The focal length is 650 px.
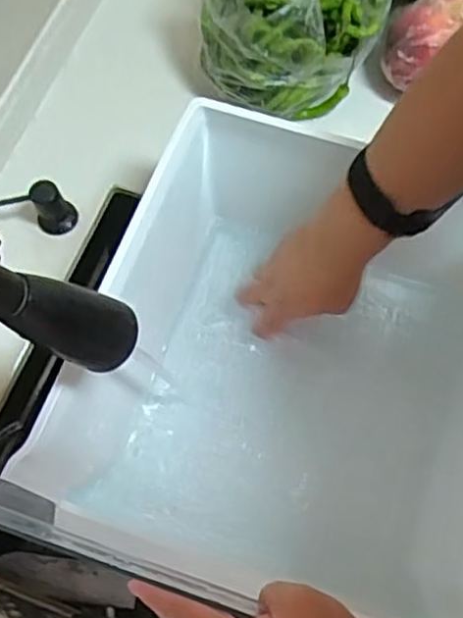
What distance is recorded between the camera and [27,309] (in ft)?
1.287

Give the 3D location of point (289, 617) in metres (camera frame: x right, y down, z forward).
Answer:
(0.035, 0.186, 0.380)

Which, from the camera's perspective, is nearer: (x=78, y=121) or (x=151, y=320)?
(x=151, y=320)

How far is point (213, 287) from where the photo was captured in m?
0.700

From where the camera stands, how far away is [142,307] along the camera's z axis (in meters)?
0.736

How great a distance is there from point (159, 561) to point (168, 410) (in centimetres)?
14.8

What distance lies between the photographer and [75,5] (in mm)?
800

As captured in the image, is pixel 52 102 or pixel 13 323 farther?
pixel 52 102

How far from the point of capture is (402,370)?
63.3 centimetres

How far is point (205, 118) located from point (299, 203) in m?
0.117

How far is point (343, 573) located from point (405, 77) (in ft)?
1.766

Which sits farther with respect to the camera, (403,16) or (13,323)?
(403,16)

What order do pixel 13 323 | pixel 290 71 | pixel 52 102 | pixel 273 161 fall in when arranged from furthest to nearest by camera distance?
pixel 52 102
pixel 290 71
pixel 273 161
pixel 13 323

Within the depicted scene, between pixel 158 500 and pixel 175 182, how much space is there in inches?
12.46

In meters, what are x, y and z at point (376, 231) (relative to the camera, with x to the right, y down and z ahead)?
(0.110, -0.058, 0.492)

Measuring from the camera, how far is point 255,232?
0.689 meters

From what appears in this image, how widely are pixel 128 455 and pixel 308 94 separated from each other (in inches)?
17.42

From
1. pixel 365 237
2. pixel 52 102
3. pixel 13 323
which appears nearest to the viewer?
pixel 13 323

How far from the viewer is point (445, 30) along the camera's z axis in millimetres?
711

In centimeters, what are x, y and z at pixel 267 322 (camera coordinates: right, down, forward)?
(3.5, 1.3, 61.3)

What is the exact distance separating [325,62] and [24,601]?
2.047 ft

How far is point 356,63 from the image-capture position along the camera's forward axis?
0.760 m

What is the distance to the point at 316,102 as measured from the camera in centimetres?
76.9
